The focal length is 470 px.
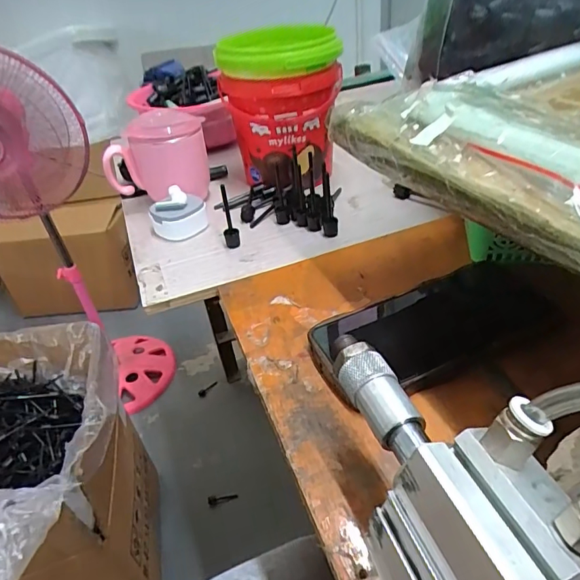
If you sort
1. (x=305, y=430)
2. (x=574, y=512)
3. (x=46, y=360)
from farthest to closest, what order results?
1. (x=46, y=360)
2. (x=305, y=430)
3. (x=574, y=512)

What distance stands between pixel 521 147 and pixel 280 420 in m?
0.199

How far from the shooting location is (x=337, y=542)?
0.227 metres

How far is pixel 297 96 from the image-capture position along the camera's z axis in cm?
46.8

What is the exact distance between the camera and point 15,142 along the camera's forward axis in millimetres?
832

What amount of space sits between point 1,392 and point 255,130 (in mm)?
639

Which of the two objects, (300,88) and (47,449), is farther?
(47,449)

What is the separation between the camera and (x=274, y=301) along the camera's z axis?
1.246ft

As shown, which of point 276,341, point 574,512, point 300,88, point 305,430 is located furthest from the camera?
point 300,88

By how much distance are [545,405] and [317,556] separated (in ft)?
1.040

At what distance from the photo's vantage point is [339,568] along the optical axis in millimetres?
219

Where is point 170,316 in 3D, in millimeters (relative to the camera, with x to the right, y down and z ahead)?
(-375, 84, 1469)

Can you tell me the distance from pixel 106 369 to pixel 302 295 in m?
0.469

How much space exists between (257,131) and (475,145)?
0.308m

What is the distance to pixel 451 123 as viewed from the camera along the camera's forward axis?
0.845ft

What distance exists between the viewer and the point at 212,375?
4.232ft

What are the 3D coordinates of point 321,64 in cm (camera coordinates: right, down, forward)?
(3.2, -22.5, 46.6)

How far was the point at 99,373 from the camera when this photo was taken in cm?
71.8

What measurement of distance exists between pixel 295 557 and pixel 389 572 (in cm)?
27.0

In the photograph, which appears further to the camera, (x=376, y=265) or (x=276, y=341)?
(x=376, y=265)

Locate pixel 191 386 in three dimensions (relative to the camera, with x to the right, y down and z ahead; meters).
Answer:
(-0.270, 0.265, 1.275)

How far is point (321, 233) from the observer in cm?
46.2

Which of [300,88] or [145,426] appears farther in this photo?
[145,426]
